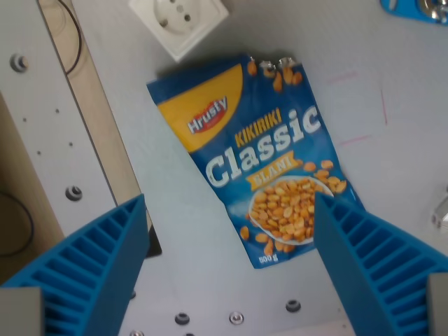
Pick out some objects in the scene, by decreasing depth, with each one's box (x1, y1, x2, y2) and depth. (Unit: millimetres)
1. black cable: [0, 191, 34, 258], 1548 mm
2. black plastic part: [175, 312, 190, 326], 523 mm
3. black plastic part: [286, 300, 301, 313], 514 mm
4. black plastic part: [65, 186, 83, 202], 468 mm
5. black plastic part: [10, 54, 27, 73], 421 mm
6. blue peanut bag: [148, 55, 362, 268], 404 mm
7. white power socket: [129, 0, 228, 62], 370 mm

